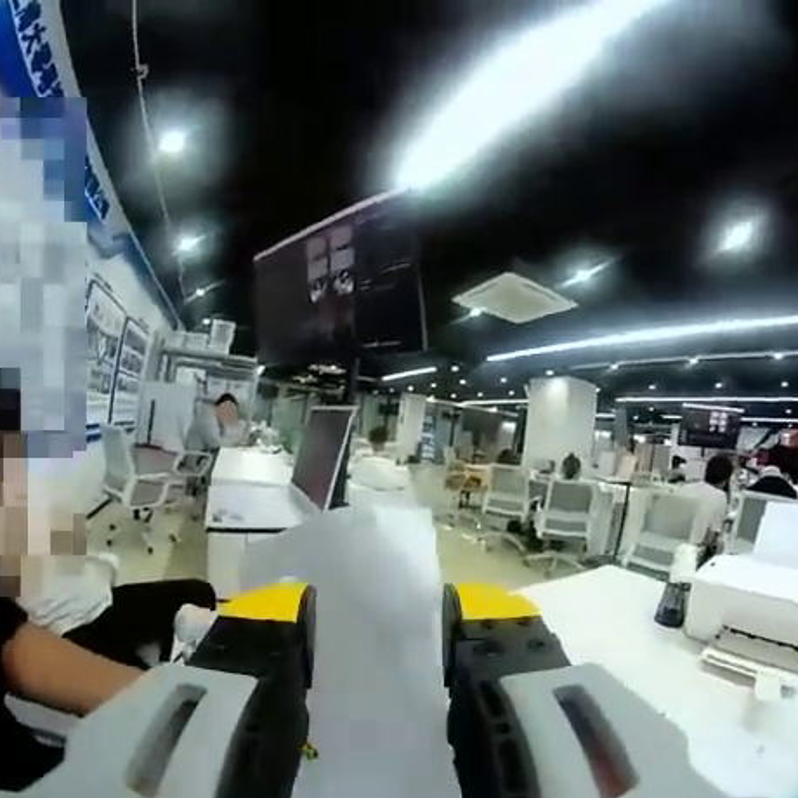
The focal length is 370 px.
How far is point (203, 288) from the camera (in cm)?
403.3
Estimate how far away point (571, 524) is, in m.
2.738
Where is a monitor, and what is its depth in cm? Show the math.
Position in the image: (325, 441)
Edge pixels: (307, 497), (334, 406)
Apparent size = sqrt((334 - 307)^2 + (497 - 406)^2) = 95 px
Real size: about 22.9 cm
Distance = focal length * real size / apparent size = 370 * 22.9 / 95 = 89.2 cm
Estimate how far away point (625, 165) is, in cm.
144.5
